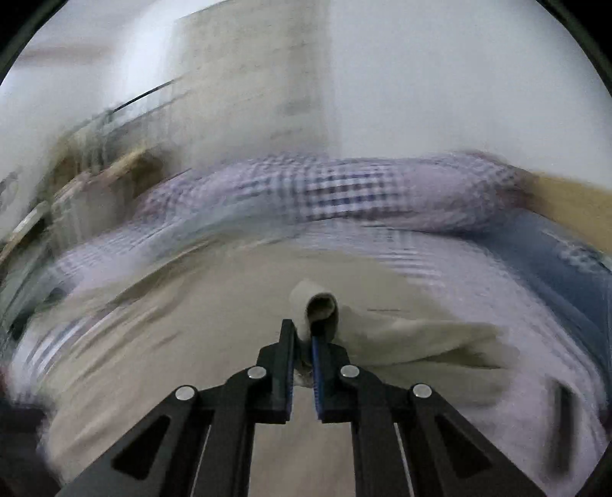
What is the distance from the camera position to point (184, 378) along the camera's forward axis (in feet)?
0.752

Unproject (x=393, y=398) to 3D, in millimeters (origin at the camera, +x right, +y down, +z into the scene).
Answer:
(31, 46, 66)

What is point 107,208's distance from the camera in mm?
1063

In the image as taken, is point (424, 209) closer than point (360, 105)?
Yes

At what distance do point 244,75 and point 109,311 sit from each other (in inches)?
58.31

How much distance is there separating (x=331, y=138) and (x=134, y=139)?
147.3 centimetres

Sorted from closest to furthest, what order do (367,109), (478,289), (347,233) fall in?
(478,289) < (347,233) < (367,109)

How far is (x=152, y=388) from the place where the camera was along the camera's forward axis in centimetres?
20.4

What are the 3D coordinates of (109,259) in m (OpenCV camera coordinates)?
(-0.573, -0.009, 0.529)

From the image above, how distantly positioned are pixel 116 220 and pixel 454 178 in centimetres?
182.7

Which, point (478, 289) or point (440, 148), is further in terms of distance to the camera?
point (440, 148)

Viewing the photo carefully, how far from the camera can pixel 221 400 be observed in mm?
63

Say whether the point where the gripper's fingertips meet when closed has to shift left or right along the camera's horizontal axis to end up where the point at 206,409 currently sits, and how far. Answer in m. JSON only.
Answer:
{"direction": "left", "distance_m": 0.033}

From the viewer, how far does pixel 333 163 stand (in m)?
0.903

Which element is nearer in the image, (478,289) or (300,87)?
(478,289)

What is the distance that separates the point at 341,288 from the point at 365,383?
37.4 centimetres

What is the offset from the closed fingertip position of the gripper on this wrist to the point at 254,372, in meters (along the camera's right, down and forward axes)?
(-0.019, 0.004, -0.050)

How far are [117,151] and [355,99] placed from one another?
166.3cm

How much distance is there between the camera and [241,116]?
1216 mm

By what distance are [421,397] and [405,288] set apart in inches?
16.91

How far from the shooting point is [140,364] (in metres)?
0.232

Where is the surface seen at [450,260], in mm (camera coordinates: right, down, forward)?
(442, -8, 612)

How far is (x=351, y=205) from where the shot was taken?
0.837m

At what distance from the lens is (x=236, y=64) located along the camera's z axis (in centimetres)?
107.2

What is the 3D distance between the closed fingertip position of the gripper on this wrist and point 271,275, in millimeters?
340

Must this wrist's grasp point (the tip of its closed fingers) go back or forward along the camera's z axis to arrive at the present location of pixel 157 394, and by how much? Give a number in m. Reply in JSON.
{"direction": "forward", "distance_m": 0.070}

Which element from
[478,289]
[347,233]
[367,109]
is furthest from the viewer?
[367,109]
